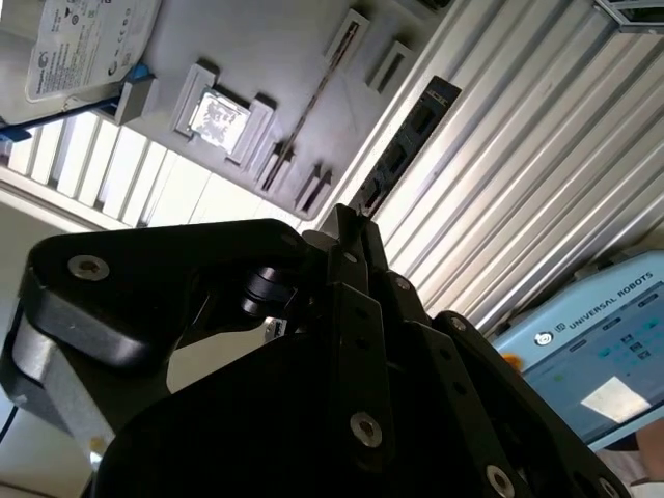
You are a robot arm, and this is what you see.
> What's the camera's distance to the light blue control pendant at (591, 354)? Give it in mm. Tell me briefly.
About 397mm.
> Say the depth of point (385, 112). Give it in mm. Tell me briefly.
Point (385, 112) sits about 317mm away.
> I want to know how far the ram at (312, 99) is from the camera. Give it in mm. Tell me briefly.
Roughly 308mm.
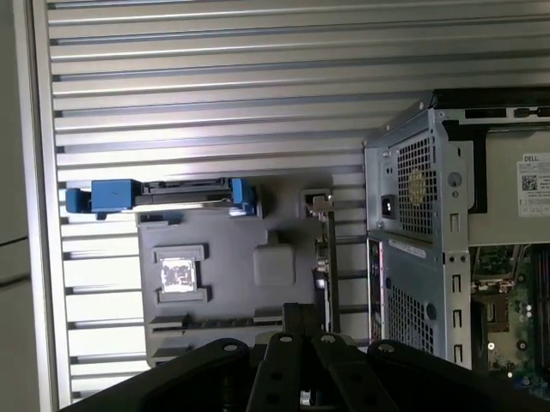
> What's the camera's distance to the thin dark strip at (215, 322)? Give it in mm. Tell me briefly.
About 368mm.
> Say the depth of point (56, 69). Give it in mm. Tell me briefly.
Point (56, 69) sits about 375mm away.
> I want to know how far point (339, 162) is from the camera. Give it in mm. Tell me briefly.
Roughly 378mm.
